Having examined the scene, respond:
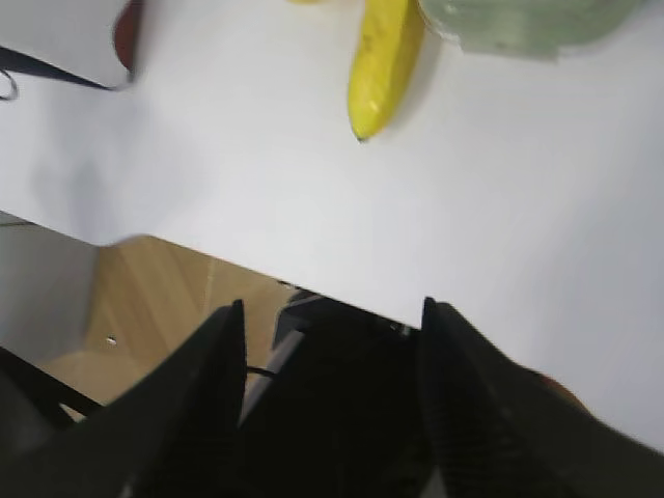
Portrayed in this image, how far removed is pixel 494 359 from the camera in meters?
0.091

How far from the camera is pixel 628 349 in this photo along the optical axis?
28.2cm

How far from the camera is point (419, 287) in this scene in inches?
12.88

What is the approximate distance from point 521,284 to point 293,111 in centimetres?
18.7

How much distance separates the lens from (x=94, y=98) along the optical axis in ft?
1.368

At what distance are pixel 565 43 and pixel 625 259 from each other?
124mm

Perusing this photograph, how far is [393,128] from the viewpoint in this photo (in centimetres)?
32.6

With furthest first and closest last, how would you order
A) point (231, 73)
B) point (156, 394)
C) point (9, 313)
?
point (9, 313) → point (231, 73) → point (156, 394)

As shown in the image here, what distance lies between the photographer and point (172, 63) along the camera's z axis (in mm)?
385

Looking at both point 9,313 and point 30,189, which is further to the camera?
point 9,313

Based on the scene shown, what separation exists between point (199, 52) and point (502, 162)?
23.0 cm

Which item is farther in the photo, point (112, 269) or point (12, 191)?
point (112, 269)

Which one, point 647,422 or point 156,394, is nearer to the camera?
point 156,394

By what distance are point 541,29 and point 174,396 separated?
0.225 meters

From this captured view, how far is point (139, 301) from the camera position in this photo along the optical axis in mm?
1574

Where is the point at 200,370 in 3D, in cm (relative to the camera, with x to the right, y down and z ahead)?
(-2.3, 2.4, 8.7)

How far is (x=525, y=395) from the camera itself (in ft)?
0.260

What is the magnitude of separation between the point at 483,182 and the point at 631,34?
106 millimetres

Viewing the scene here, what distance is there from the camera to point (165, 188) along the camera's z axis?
400 mm

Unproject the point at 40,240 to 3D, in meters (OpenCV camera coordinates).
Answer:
(-0.808, 0.028, 1.415)

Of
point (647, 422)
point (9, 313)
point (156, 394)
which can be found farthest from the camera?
point (9, 313)

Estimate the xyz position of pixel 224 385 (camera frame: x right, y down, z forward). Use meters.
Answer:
(-0.022, 0.031, 0.100)

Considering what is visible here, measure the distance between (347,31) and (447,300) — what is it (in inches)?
7.27
